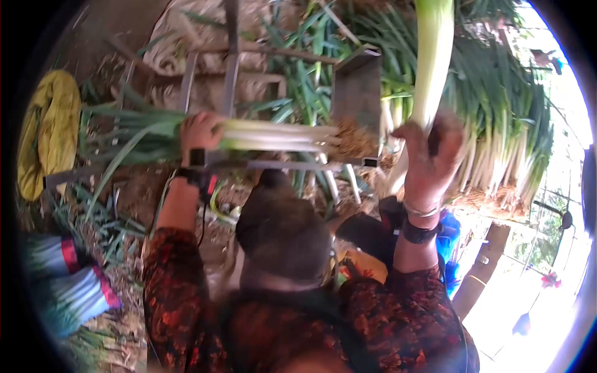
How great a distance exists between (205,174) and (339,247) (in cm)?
63.6

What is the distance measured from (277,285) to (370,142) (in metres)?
0.338

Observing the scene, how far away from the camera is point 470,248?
3.839ft

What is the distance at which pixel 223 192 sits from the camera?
62.9 centimetres

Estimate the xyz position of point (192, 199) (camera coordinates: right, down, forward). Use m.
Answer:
(-0.210, 0.014, 0.311)

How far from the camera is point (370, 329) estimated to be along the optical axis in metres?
0.175

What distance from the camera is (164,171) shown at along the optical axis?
557mm

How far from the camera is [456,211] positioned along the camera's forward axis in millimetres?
1002

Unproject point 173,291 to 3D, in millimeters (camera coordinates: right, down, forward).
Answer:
(-176, 134, 183)

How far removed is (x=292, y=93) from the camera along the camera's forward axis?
0.602 m

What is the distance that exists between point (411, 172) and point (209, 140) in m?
0.358

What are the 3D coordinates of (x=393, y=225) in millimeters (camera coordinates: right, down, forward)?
(134, 52, 270)

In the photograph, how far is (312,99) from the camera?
61.9 centimetres

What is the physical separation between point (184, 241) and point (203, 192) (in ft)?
0.396

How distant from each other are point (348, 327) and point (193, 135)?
423 mm

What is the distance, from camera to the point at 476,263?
4.513ft

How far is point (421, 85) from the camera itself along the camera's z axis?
0.131 meters

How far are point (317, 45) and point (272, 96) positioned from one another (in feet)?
0.841
